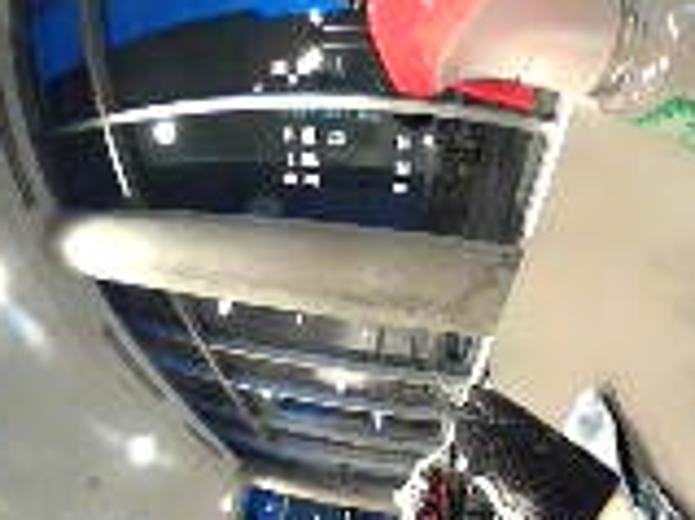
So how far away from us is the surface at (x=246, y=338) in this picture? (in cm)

399.7

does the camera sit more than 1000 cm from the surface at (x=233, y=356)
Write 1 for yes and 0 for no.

0

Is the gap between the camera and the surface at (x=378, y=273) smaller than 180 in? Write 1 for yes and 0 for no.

1

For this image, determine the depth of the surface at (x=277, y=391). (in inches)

171.6

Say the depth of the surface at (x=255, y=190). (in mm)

3404

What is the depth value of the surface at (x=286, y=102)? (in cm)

199.2

